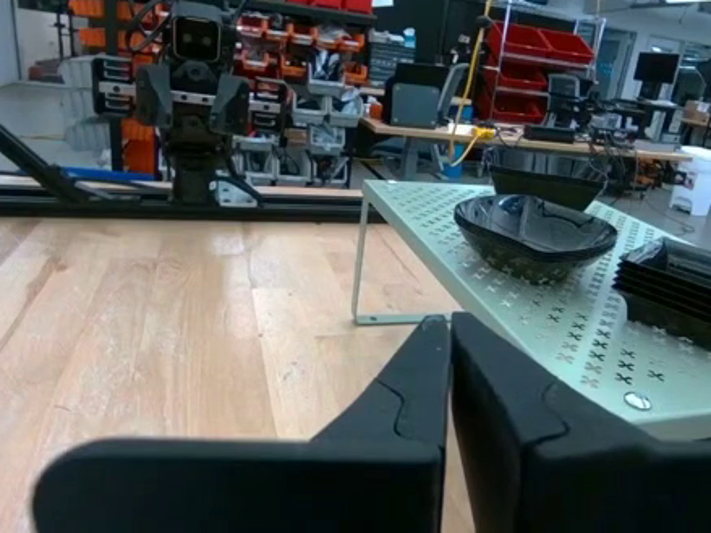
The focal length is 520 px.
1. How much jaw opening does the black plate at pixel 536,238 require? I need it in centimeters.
8.1cm
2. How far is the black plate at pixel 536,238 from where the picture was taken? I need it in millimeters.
280mm
